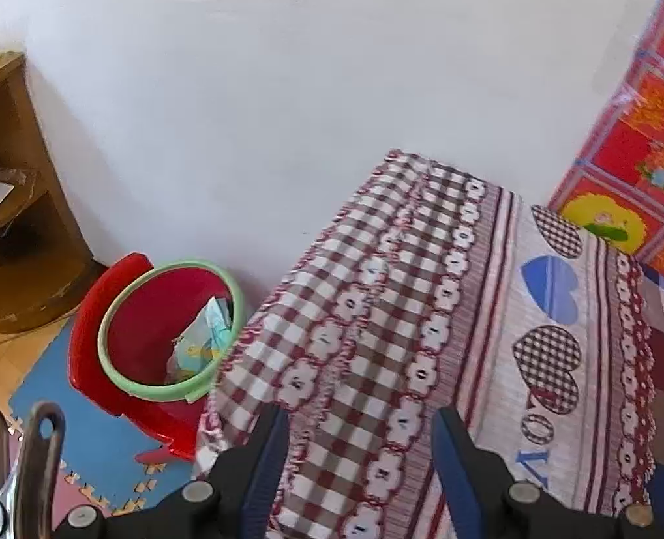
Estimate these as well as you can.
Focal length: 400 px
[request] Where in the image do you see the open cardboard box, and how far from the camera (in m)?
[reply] This image doesn't seem to have an open cardboard box in it.
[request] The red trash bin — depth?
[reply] 0.733 metres
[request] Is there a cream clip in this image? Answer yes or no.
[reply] No
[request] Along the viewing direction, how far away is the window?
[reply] I can't see the window here.
